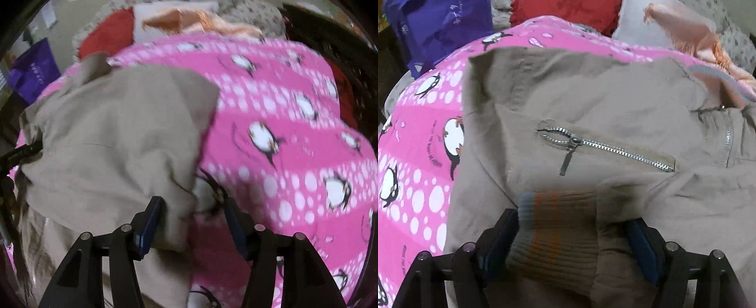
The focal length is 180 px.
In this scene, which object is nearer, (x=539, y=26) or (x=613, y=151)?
(x=613, y=151)

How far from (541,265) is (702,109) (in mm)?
185

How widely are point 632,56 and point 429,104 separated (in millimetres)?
272

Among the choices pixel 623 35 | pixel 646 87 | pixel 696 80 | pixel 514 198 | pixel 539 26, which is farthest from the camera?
pixel 623 35

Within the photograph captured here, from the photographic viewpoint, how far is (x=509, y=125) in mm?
119

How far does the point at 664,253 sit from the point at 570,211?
57mm

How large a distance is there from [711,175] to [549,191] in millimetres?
124

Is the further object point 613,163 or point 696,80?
point 696,80

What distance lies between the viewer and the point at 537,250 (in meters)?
0.09

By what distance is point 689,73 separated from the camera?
0.15 meters

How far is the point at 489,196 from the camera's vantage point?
10.4 cm

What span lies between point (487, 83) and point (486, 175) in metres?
0.06

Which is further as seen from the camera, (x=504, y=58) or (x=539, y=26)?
(x=539, y=26)

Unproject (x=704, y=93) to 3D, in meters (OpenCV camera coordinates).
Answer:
(0.149, -0.069, 0.141)

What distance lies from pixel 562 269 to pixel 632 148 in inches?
3.34

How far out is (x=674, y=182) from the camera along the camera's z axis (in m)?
0.10

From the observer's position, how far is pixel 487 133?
10.8 cm

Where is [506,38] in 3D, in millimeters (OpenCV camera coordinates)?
(-71, -137, 167)

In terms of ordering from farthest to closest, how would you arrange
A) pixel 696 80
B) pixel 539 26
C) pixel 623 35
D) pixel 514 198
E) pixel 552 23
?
pixel 623 35 > pixel 552 23 > pixel 539 26 > pixel 696 80 > pixel 514 198

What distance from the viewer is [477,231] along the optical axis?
95 millimetres

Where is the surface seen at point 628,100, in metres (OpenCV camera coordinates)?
(0.045, -0.040, 0.121)

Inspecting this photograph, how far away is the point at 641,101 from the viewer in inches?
4.77

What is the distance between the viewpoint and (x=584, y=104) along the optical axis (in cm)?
12.1
